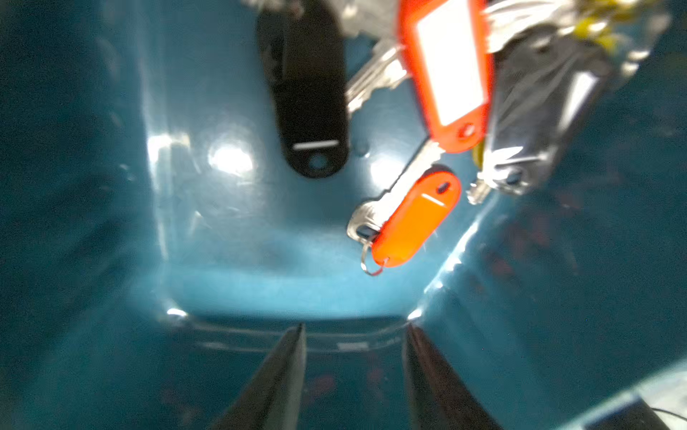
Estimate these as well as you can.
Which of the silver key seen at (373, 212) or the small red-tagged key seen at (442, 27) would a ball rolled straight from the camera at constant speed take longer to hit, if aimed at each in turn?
the silver key
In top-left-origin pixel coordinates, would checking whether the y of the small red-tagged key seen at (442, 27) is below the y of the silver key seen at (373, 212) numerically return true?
yes
